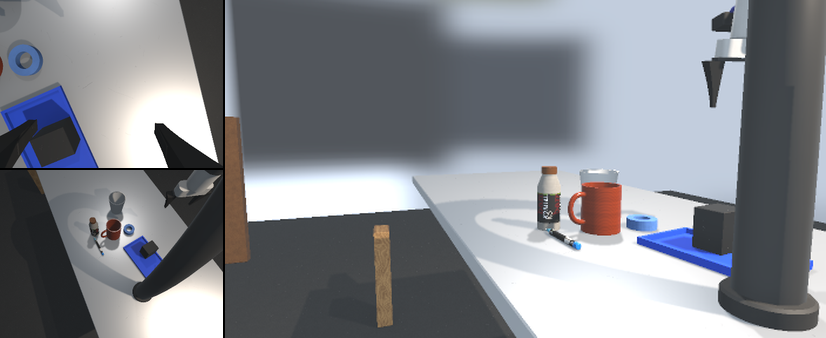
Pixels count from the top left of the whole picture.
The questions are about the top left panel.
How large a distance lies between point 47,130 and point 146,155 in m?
0.201

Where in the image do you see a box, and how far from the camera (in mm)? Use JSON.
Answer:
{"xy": [55, 142], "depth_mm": 318}

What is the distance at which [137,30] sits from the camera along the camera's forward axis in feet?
1.209

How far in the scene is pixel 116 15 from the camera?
0.365 meters

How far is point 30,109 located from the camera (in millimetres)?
378

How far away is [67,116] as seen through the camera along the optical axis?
1.249 feet

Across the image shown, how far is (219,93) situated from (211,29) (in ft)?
1.360

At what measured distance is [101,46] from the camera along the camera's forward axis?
0.371 metres

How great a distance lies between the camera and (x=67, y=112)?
0.380 metres

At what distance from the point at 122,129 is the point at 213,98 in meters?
1.116

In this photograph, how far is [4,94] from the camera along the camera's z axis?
0.378 m

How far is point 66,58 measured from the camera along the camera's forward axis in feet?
1.221

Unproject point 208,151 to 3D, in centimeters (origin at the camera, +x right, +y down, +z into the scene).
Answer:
(19.5, 13.4, 39.4)

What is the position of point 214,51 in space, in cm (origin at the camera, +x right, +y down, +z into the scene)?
(66.8, -21.2, 126.2)
